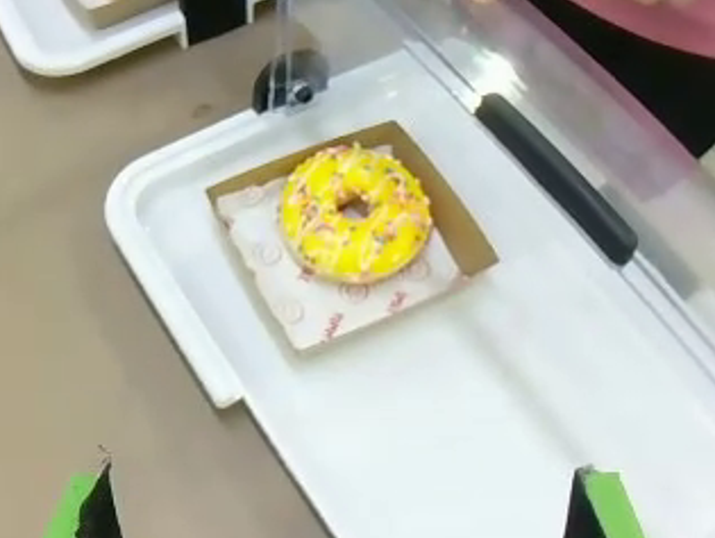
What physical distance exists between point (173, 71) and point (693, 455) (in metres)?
0.460

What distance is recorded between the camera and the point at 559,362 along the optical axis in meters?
0.501

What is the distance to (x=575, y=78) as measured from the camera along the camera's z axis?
380 mm

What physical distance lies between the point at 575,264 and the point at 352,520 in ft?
0.759

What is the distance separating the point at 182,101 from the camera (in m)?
0.592

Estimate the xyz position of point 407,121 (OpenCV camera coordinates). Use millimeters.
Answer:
(37, -108, 592)

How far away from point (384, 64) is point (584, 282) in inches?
8.46

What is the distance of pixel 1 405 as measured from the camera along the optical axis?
0.455m

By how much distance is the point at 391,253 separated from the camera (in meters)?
0.498

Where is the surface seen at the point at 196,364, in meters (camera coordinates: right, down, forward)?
(-0.091, 0.054, 0.455)

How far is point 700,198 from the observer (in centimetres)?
35.1

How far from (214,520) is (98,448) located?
80 millimetres

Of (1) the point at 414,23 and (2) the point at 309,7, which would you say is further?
(2) the point at 309,7

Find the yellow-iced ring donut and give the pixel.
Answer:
[357,212]

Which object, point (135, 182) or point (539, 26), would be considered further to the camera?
point (135, 182)

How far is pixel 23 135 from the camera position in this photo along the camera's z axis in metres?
0.562

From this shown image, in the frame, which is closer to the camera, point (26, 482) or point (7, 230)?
point (26, 482)

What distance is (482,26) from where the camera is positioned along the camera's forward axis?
1.282 ft
